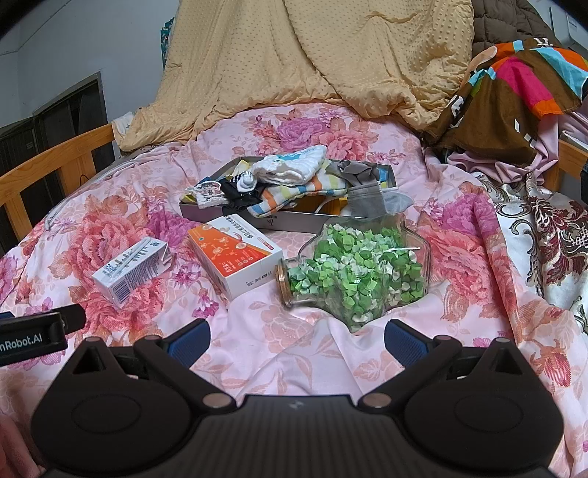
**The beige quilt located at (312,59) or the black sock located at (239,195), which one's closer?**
The black sock

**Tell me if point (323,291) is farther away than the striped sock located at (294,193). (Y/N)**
N

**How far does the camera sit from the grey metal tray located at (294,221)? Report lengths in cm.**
38.5cm

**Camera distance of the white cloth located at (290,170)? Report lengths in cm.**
34.8cm

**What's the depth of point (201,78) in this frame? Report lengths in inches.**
32.3in

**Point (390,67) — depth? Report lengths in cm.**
70.0cm

